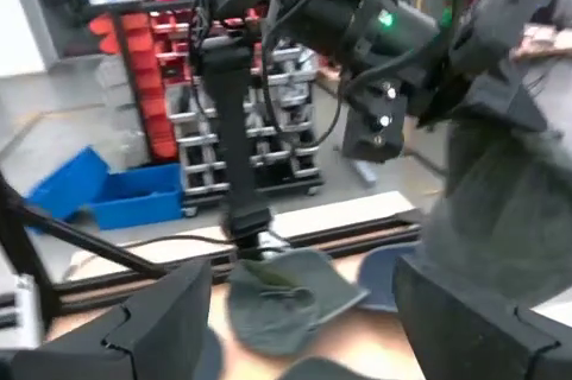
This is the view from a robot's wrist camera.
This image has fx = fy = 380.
Q: is the gripper right of the held hat near (523, 191)
[1] No
[2] Yes
A: 1
Q: how far ahead of the gripper tips is the held hat near (523, 191) along its axis
[1] 264 millimetres
[2] 169 millimetres
A: 2
